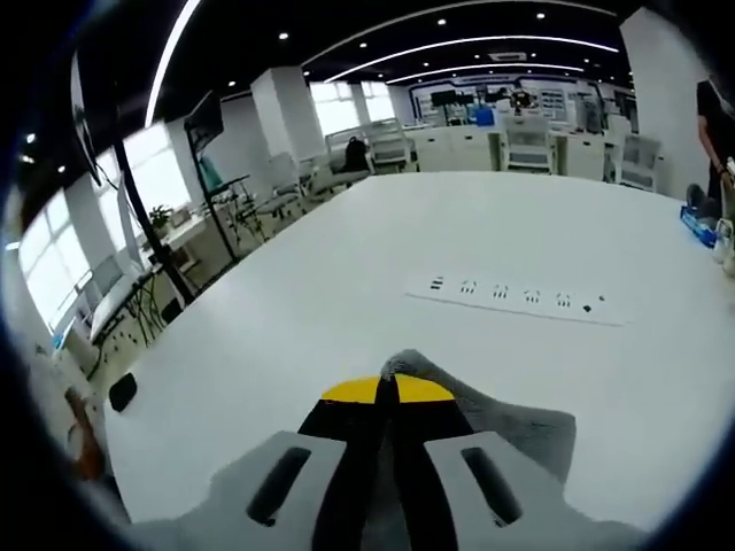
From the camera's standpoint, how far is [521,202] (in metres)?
0.46

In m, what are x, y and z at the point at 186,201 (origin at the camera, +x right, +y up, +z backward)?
(-3.391, 1.144, -3.133)

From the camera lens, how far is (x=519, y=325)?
225mm

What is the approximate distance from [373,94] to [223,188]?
5.98 metres

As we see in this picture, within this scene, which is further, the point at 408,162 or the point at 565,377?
the point at 408,162

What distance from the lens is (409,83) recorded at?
5541 mm

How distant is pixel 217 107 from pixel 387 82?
636.9 centimetres

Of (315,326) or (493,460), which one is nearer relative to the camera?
(493,460)

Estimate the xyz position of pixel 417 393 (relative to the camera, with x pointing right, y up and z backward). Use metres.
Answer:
(0.016, -0.055, -0.095)

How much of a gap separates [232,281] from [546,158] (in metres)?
2.46

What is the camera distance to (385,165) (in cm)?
252.0

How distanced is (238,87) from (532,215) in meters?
5.25

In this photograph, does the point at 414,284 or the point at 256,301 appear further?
the point at 256,301

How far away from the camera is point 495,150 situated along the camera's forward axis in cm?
207.5

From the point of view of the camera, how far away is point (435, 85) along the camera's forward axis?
17.250ft

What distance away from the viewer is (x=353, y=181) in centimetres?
234.5

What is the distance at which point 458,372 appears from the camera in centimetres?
20.3

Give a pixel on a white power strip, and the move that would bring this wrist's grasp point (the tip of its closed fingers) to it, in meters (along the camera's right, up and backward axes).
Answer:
(517, 295), offset (0.155, 0.020, -0.133)
